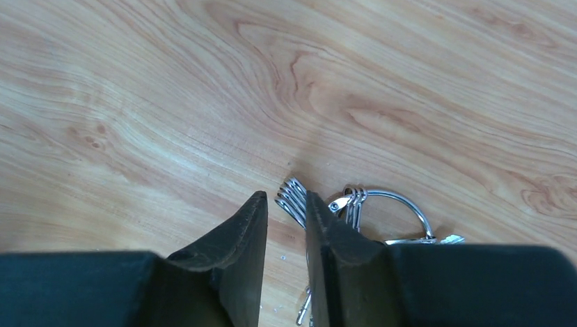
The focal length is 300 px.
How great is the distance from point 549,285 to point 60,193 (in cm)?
24.6

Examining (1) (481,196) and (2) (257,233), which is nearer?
(2) (257,233)

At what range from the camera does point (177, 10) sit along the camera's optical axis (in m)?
0.177

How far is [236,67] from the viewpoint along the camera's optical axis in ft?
0.596

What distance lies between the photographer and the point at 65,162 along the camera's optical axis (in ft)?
0.636

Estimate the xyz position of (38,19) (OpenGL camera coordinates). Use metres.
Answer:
(-0.152, 0.088, -0.179)

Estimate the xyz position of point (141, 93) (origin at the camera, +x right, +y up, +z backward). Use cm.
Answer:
(-9.2, 4.4, -18.6)

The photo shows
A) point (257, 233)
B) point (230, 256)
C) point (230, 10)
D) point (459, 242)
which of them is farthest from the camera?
point (459, 242)

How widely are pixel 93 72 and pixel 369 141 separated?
7.00 inches

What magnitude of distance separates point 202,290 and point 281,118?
0.482ft

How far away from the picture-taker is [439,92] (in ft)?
0.598

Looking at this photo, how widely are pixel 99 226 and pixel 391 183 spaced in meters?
0.198

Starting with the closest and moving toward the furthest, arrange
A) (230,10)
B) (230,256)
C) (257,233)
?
(230,256) → (257,233) → (230,10)

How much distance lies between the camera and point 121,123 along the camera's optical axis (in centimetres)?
18.9

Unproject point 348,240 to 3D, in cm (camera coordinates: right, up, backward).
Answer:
(1.7, -2.2, -8.4)

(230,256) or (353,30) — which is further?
(353,30)

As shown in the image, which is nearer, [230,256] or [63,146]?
[230,256]

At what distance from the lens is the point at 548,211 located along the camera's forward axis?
0.637 feet

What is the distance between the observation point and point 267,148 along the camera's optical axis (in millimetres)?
190

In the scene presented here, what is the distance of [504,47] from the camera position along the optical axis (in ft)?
0.581

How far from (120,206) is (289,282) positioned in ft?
0.413

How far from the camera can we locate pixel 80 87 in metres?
0.185

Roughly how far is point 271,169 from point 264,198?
60 mm
